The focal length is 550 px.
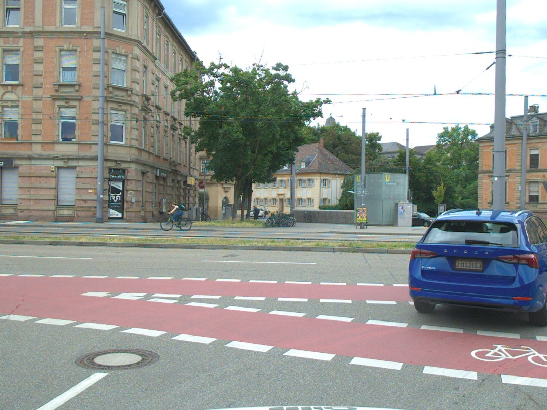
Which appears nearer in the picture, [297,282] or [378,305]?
[378,305]

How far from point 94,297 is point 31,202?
2959 centimetres

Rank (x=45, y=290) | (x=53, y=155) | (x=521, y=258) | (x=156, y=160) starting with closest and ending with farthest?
(x=521, y=258), (x=45, y=290), (x=53, y=155), (x=156, y=160)

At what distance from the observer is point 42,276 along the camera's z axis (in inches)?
454

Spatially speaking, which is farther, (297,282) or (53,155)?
(53,155)

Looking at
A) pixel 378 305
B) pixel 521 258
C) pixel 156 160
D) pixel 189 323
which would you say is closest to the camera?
pixel 521 258

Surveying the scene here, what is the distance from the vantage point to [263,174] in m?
44.8

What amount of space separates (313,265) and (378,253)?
3.50m

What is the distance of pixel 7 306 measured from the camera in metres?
8.19

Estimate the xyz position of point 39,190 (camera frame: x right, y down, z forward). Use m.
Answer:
(-14.90, -0.89, 35.49)

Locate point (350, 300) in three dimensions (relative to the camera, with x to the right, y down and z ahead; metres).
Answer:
(1.22, 1.45, 8.78)

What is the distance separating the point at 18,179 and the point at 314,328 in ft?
111

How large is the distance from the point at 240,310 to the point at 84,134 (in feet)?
99.7

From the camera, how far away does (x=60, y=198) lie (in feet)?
117

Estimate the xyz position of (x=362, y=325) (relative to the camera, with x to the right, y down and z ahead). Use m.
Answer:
(1.13, 1.47, 7.03)

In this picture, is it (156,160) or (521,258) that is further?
(156,160)

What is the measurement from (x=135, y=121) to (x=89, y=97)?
324cm

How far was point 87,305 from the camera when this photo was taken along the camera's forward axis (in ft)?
27.1

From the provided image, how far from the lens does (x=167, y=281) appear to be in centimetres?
1075

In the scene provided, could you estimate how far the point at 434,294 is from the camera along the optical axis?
683 cm

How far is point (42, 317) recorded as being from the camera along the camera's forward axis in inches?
291

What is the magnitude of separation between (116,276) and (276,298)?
4.07 metres

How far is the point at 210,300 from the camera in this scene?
28.6ft
